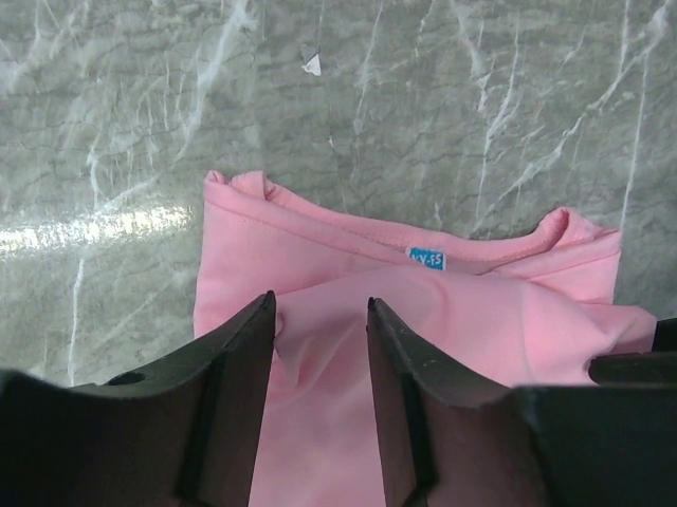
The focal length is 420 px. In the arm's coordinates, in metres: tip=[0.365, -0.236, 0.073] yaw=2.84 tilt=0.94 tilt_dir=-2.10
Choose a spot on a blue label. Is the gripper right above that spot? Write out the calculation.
Blue label: pixel (434, 259)
Going straight down, the gripper lands at: (303, 298)
Error right in the picture: about 0.075 m
Error up in the picture: about 0.018 m
Picture right, in the arm's axes = (cos(yaw), sin(yaw)) = (cos(2.84), sin(2.84)) = (-0.955, 0.297)
Picture up, in the arm's axes = (-sin(yaw), cos(yaw)) = (-0.297, -0.955)
Move = error right * picture right + error up * picture up = 0.075 * (-0.955, 0.297) + 0.018 * (-0.297, -0.955) = (-0.077, 0.005) m
New position = tip + move = (0.365, -0.236) + (-0.077, 0.005) = (0.288, -0.231) m
Length of the move = sqrt((-0.077)^2 + 0.005^2) = 0.077 m
Lined up (within 0.02 m)? 0.077 >= 0.02, so no
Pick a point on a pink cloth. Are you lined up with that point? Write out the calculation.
Pink cloth: pixel (520, 308)
Going straight down, the gripper lands at: (303, 298)
Error right in the picture: about 0.109 m
Error up in the picture: about -0.007 m
Picture right, in the arm's axes = (cos(yaw), sin(yaw)) = (cos(2.84), sin(2.84)) = (-0.955, 0.297)
Picture up, in the arm's axes = (-sin(yaw), cos(yaw)) = (-0.297, -0.955)
Move = error right * picture right + error up * picture up = 0.109 * (-0.955, 0.297) + (-0.007) * (-0.297, -0.955) = (-0.102, 0.039) m
New position = tip + move = (0.365, -0.236) + (-0.102, 0.039) = (0.263, -0.197) m
Length of the move = sqrt((-0.102)^2 + 0.039^2) = 0.109 m
Lined up (within 0.02 m)? 0.109 >= 0.02, so no
